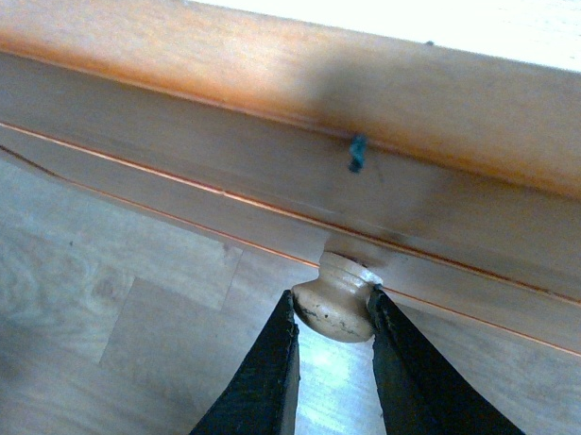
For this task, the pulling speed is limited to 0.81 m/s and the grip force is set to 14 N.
**Question:** Work out which of pixel <421, 384> and pixel <269, 203> is closer to the camera. Answer in a sentence.
**Answer:** Pixel <421, 384> is nearer.

**Question:** How far is the round knob @ <335, 288> from me, looking through this camera? Tell me briefly.
**Answer:** 91 mm.

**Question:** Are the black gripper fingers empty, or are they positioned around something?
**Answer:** The black fingers are positioned around a rounded fitting.

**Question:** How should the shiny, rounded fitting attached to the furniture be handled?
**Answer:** It should be grasped securely and moved with steady, gentle force.

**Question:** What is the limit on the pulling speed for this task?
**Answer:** 0.81 m/s

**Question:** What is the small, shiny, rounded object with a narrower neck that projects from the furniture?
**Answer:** A round knob

